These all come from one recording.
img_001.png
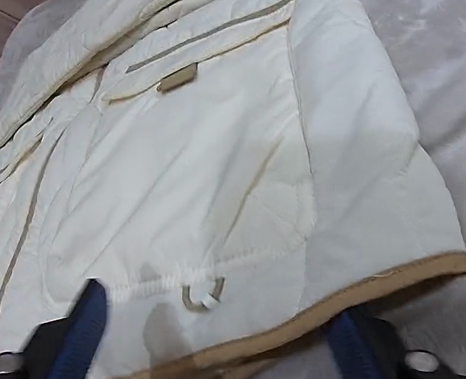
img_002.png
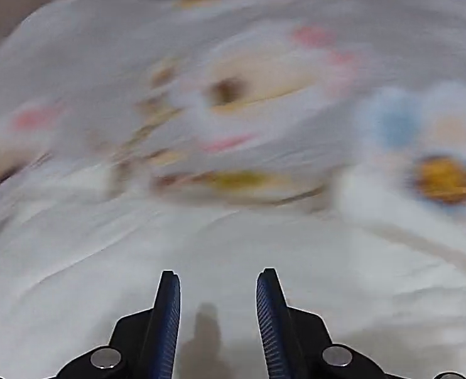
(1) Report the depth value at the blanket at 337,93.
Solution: It's 12.3 inches away.
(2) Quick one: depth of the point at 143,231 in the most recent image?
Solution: Close to 8.2 inches.
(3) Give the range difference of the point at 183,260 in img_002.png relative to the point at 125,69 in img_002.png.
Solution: My estimate is -9.6 inches.
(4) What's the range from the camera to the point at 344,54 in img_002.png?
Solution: I'd estimate 13.1 inches.
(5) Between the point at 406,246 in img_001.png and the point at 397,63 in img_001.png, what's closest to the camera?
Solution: Closer: the point at 406,246 in img_001.png
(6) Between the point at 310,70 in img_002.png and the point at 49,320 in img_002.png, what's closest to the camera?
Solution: The point at 49,320 in img_002.png is closer.
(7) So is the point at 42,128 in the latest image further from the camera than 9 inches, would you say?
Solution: yes
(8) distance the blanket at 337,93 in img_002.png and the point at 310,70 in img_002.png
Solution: The distance is about 1.5 inches.
